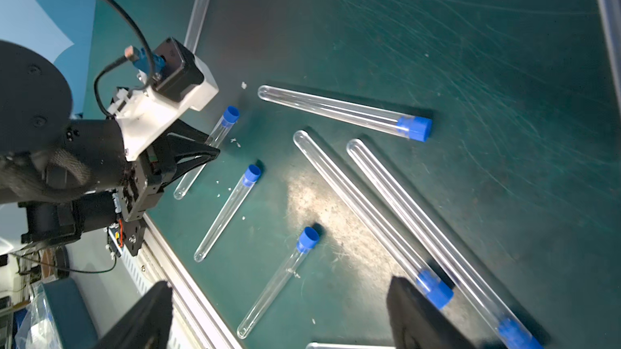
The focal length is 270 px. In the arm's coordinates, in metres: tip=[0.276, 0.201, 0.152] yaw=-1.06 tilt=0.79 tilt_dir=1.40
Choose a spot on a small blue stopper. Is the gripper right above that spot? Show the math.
Small blue stopper: at (412, 125)
Going straight down, the gripper lands at: (391, 216)
Error right in the picture ~ 0.016 m
Error up in the picture ~ 0.064 m
Picture right, in the arm's axes = (cos(yaw), sin(yaw)) = (cos(-1.06), sin(-1.06)) = (0.489, -0.872)
Picture up, in the arm's axes = (-sin(yaw), cos(yaw)) = (0.872, 0.489)
Move = error right * picture right + error up * picture up = 0.016 * (0.489, -0.872) + 0.064 * (0.872, 0.489) = (0.064, 0.017) m
New position = tip + move = (0.276, 0.201) + (0.064, 0.017) = (0.340, 0.218) m
Length of the move = sqrt(0.064**2 + 0.017**2) = 0.066 m
Lined up (within 0.02 m)? 0.066 >= 0.02, so no
